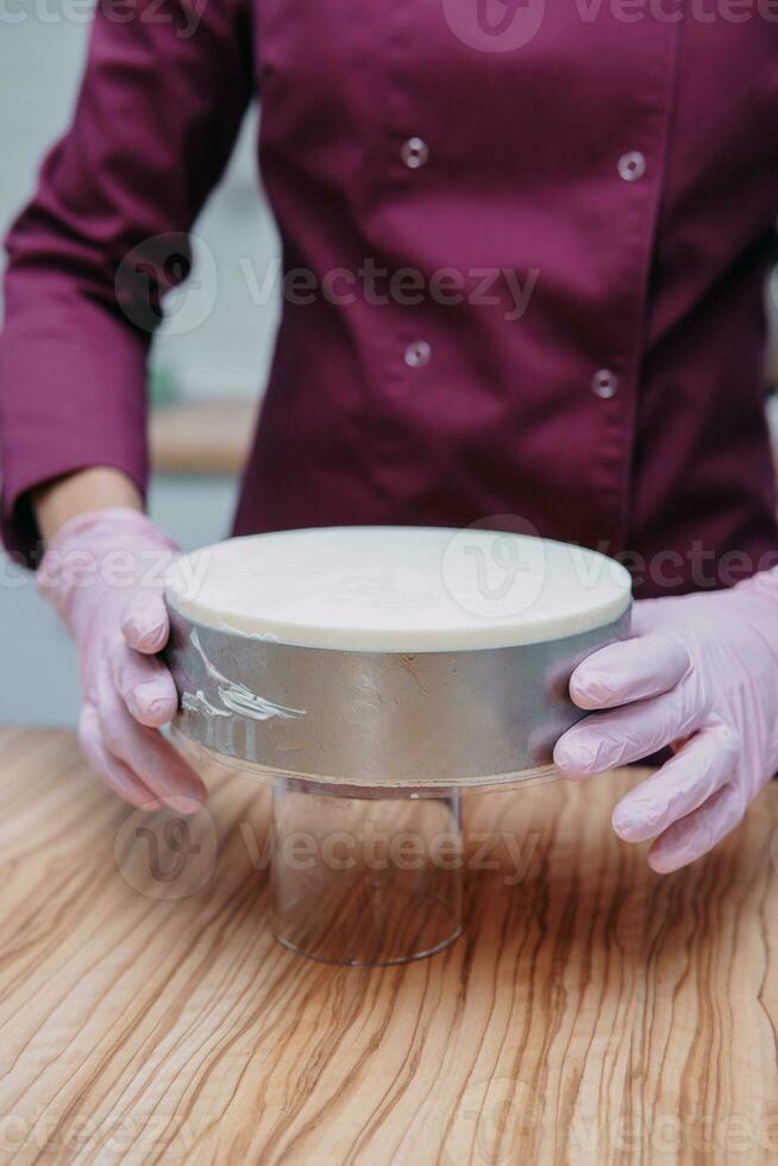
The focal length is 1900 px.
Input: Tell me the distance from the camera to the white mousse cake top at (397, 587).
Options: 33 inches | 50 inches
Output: 33 inches
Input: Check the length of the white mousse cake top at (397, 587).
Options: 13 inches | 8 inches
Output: 8 inches
